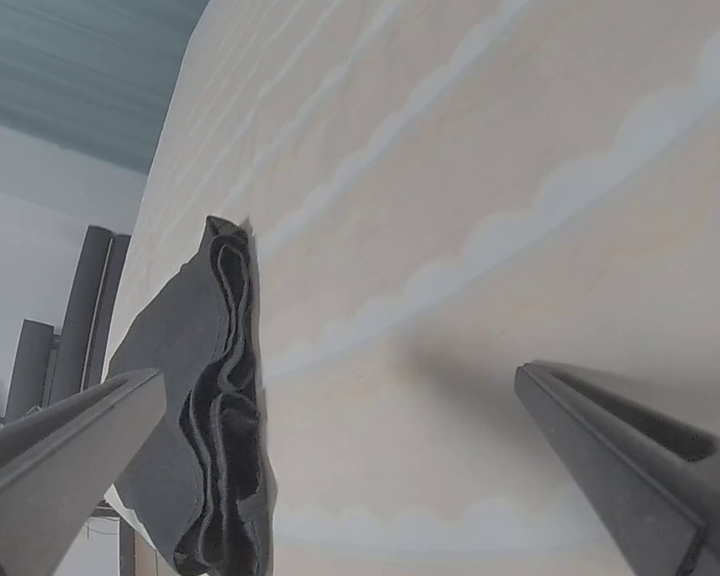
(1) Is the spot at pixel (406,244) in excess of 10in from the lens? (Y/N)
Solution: N.
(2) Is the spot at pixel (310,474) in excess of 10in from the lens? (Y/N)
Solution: N.
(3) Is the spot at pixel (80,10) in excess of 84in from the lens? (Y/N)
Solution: N.
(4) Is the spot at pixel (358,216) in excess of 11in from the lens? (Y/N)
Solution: N.
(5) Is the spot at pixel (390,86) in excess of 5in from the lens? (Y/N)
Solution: Y.
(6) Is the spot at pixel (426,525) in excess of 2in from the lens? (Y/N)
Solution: Y.
